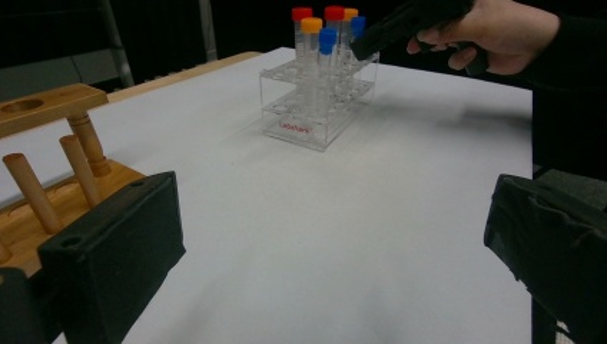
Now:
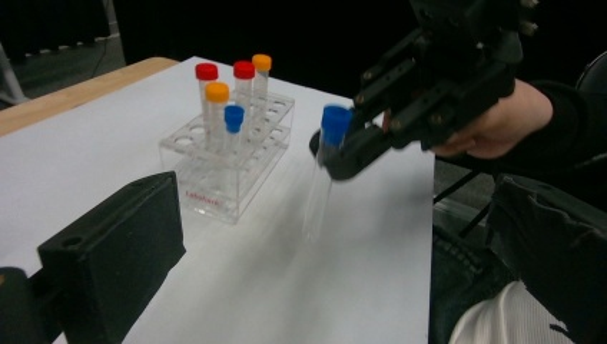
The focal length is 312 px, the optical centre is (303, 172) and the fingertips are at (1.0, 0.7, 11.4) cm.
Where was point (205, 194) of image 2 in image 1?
[296, 122]
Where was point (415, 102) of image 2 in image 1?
out of view
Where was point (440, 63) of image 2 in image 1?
out of view
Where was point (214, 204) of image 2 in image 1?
[304, 132]
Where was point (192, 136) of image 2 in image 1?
[288, 73]
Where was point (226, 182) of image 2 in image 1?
[317, 106]
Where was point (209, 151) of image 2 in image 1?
[303, 74]
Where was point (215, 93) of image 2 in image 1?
[310, 24]
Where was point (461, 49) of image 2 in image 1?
out of view
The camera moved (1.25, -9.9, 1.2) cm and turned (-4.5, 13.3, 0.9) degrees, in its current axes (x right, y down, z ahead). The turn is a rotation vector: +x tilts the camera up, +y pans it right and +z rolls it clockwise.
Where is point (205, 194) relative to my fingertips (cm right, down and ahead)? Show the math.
Same point in image 1: (296, 122)
Lens distortion: small
Corrected for the turn = (296, 122) rotated by (4.5, -13.3, -0.9) degrees = (220, 95)
Shift in y = 95 − 194 = -99 px
Pixels from centre = 95 − 172 = -77 px
Depth = (focal length × move down − pixels from centre × move ahead) / shift = (312 × (-9.9) − (-77) × 1.2) / (-99) = (-3088.8 − (-92.4)) / (-99) = -2996.4 / (-99) = 30.3 cm
Right of the camera = (x − centre x) × depth / focal length = (205 − 303) × 30.3 / 312 = -9.5 cm
Down from the camera = (y − centre y) × depth / focal length = (194 − 172) × 30.3 / 312 = 2.1 cm
From the fingertips = (right, down, depth) − fingertips = (-9.5, 2.1, 30.3) − (1.0, 0.7, 11.4) = (-10.5, 1.4, 18.9) cm
Would the fingertips close on that exact spot? no
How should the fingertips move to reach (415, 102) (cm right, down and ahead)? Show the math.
Same point in image 1: out of view, so can't triangulate
Estimated depth ≈ 18.5 cm
Right of the camera = (x − centre x) × depth / focal length = (415 − 303) × 18.5 / 312 = 6.6 cm
Down from the camera = (y − centre y) × depth / focal length = (102 − 172) × 18.5 / 312 = -4.2 cm
From the fingertips = (right, down, depth) − fingertips = (6.6, -4.2, 18.5) − (1.0, 0.7, 11.4) = (5.6, -4.9, 7.1) cm
Would the fingertips close on that exact spot? no
